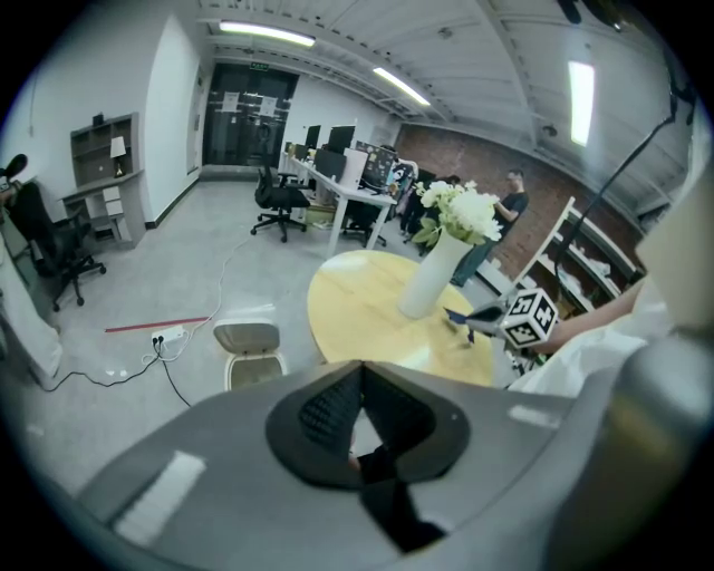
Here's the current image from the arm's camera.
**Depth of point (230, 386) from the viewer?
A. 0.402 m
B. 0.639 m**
A. 0.402 m

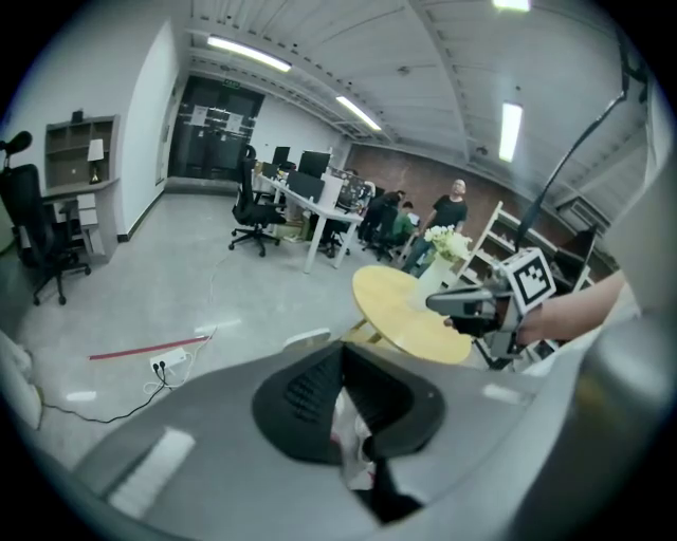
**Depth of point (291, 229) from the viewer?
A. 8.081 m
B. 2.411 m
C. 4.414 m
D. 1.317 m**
B. 2.411 m

